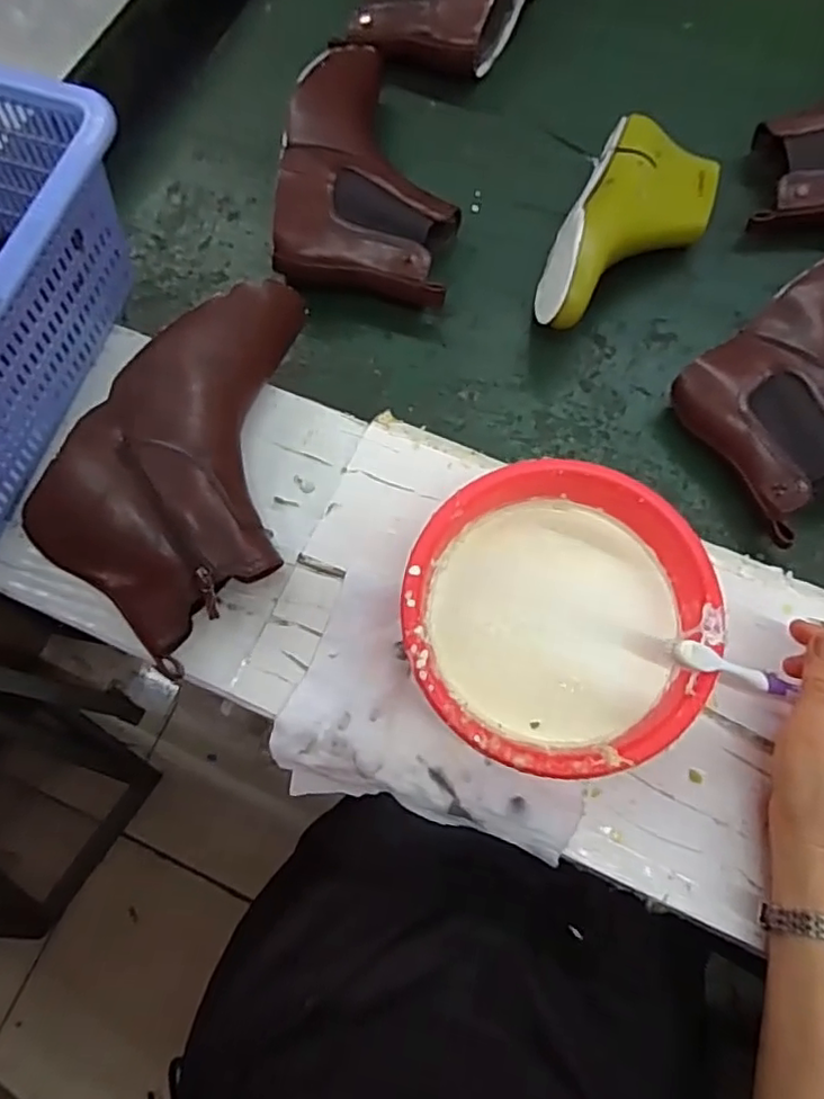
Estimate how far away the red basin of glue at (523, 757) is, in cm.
44.5
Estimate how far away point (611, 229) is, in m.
0.545
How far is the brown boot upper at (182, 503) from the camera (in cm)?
49.0
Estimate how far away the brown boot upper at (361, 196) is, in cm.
61.2
